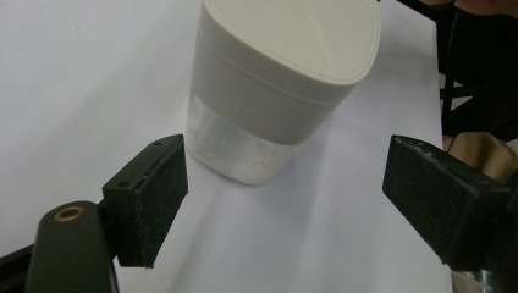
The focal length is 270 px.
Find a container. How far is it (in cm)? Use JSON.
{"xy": [285, 54], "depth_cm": 9.7}
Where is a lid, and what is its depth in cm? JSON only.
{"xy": [312, 37], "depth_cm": 10.6}
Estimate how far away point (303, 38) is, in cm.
10.4
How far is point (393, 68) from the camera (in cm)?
30.6
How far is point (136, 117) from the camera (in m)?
0.19
